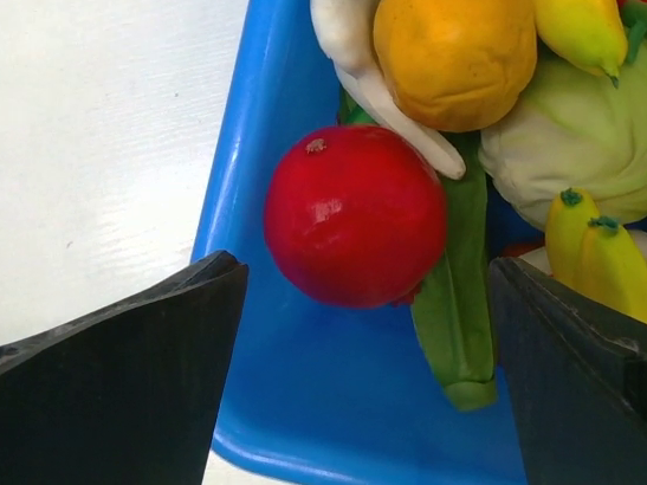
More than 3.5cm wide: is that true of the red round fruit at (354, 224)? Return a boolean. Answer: True
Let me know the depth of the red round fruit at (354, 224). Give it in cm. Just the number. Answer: 18.2
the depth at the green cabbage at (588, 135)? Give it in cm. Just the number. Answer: 19.2
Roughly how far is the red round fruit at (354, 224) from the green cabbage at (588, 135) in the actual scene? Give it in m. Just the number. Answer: 0.094
